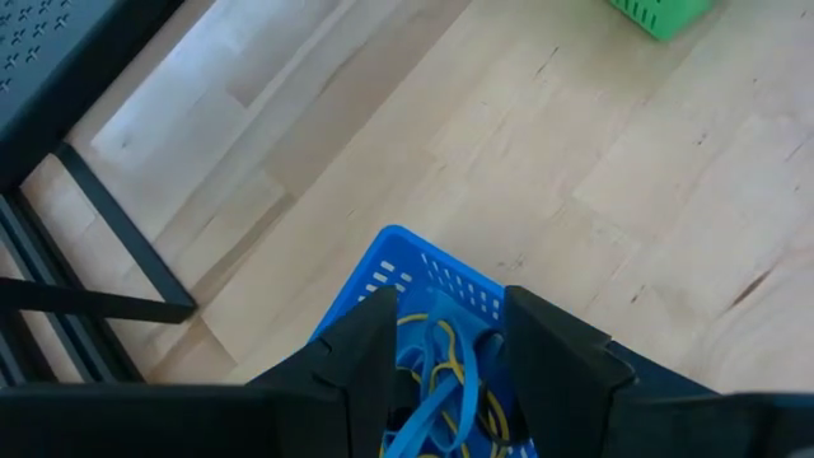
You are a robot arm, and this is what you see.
**Question:** Where does the green basket at column 651, row 18 lie vertically with respect to the gripper's line of approach, according to the wrist camera, in cm?
**Answer:** 9.2 up

**Question:** What's the approach distance from the fingertips to the green basket at column 651, row 18, in cm? Leave out the unit.
**Answer:** 16.8

**Question:** How far does the arm still need to advance before the fingertips are even with the blue basket at column 402, row 262, in cm? Leave out the unit.
**Answer:** 10.6

**Question:** Can you see if the blue basket at column 402, row 262 is left of the fingertips?
**Answer:** Yep.

**Question:** For the next grasp on the green basket at column 651, row 18, shift left or shift right?
**Answer:** right

